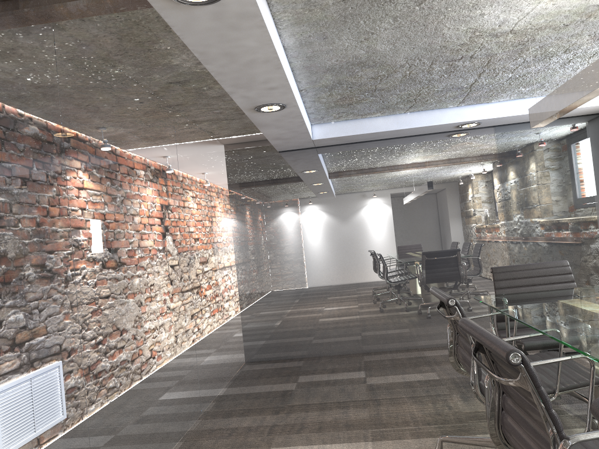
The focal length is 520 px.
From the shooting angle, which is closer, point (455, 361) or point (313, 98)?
point (455, 361)

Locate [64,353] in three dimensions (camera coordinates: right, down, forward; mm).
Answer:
(-913, 501, 2017)

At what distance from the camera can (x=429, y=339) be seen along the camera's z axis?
489 cm

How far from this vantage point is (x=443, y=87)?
385 centimetres

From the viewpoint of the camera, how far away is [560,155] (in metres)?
4.79

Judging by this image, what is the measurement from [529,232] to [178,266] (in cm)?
324

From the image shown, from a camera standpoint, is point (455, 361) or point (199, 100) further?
point (199, 100)

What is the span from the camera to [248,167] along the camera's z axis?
510 cm

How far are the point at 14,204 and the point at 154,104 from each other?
5.36 feet

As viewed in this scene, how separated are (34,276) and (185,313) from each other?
1.66 m

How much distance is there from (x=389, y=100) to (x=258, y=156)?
154 centimetres

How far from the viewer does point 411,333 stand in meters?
4.91

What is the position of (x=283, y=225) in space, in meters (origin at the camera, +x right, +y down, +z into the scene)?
(-0.16, 0.01, 5.06)

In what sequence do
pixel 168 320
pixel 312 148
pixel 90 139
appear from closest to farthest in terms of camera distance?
pixel 90 139 → pixel 168 320 → pixel 312 148

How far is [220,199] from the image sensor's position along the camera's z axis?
15.6 feet

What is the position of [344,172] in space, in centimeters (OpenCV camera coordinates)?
(44, -51, 501)

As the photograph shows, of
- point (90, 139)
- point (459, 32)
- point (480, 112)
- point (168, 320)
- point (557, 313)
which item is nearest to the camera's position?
point (557, 313)

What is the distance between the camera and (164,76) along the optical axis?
2991 mm

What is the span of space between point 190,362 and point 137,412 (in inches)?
34.5

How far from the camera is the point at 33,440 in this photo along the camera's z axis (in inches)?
69.8

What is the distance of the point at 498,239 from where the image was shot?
485 centimetres

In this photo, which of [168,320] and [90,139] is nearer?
[90,139]

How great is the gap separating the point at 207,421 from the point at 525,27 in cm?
306
